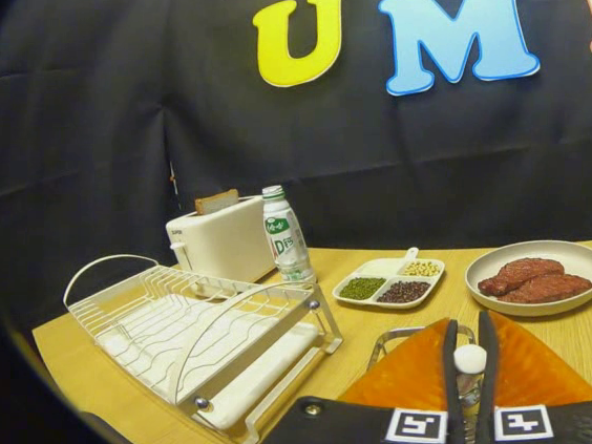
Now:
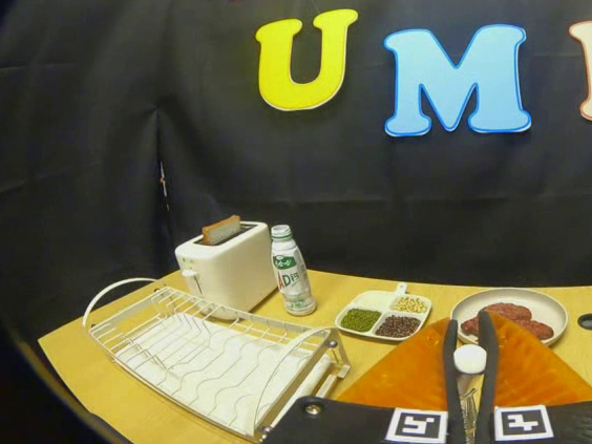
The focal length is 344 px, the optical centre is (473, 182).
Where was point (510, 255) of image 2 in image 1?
[537, 214]
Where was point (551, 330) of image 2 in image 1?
[589, 282]
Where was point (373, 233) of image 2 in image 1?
[385, 203]
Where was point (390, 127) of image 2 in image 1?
[392, 87]
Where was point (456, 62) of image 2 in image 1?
[453, 15]
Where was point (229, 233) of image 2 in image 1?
[224, 205]
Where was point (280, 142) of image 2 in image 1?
[283, 120]
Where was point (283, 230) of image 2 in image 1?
[274, 189]
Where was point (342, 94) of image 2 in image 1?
[341, 62]
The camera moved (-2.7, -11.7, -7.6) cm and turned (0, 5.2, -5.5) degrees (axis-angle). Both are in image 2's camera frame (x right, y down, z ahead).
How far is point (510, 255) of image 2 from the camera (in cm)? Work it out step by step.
In image 1: (537, 214)
Lens distortion: too large to triangulate
Depth ≈ 84.0 cm
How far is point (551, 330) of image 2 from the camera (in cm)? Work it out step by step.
In image 1: (589, 282)
Lens distortion: too large to triangulate
Depth ≈ 50.7 cm
